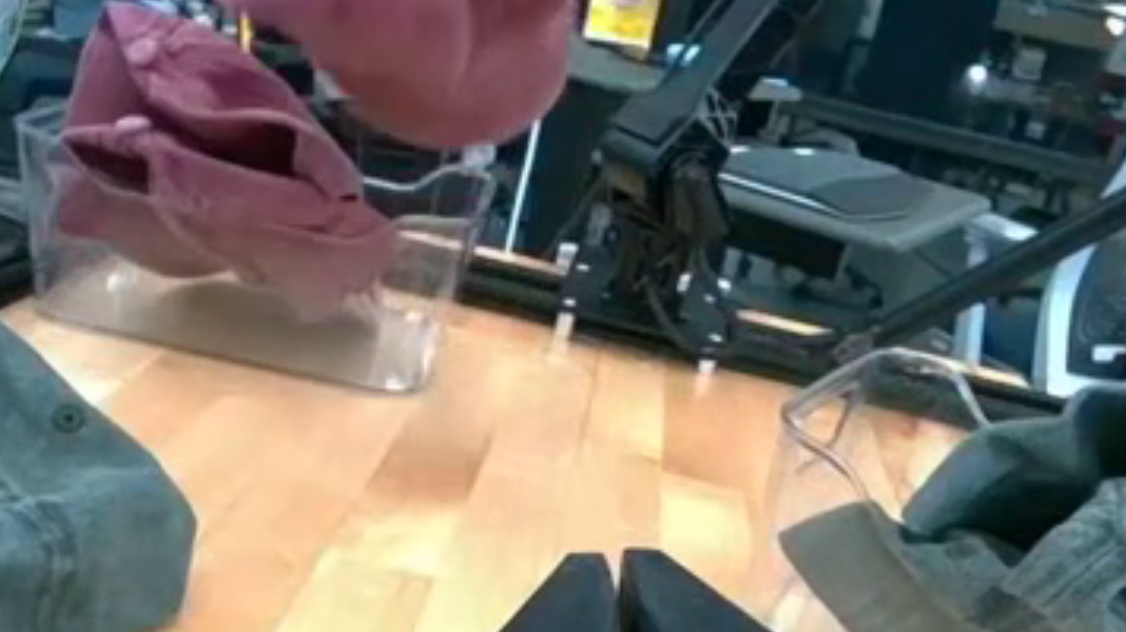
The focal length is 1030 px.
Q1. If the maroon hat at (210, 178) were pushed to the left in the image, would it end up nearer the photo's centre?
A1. no

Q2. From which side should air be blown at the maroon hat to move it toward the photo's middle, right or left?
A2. left

